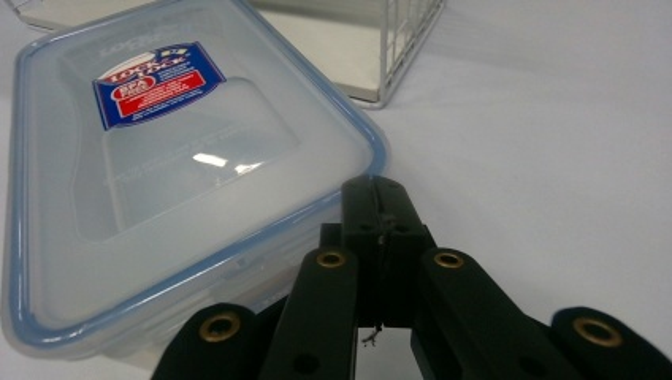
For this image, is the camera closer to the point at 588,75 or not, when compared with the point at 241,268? No
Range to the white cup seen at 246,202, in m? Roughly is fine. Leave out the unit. White cup not visible
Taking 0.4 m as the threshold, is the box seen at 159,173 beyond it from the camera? No
